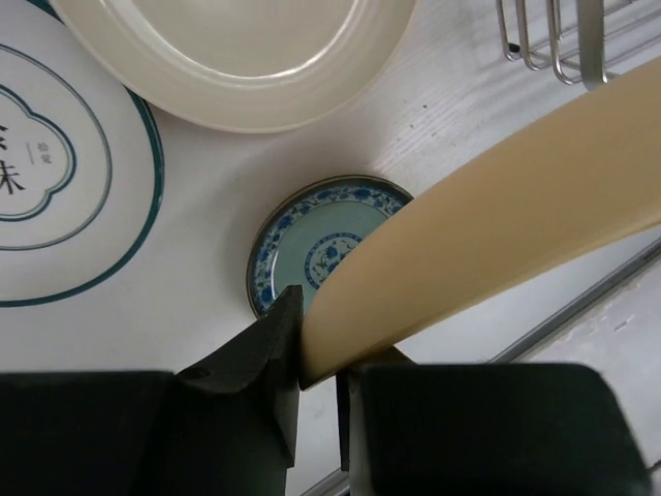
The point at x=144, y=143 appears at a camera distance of 238 mm.
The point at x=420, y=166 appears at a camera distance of 313 mm.
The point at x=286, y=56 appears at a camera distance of 246 mm.
